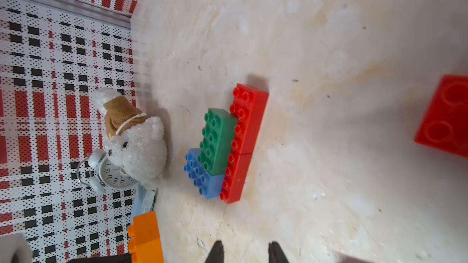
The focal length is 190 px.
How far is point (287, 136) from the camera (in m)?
0.182
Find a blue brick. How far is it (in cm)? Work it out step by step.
Pixel: (208, 182)
Edge pixels: (185, 155), (220, 192)
Apparent span = sqrt((220 - 185)^2 + (192 - 155)^2) = 51 px
Actual span ≈ 6.5 cm
Distance = focal length * actual span / apparent span = 190 * 6.5 / 51 = 24.2 cm
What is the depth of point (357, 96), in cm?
13.5
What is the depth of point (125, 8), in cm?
64.7
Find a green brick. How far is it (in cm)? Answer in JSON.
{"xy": [221, 123], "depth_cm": 19.7}
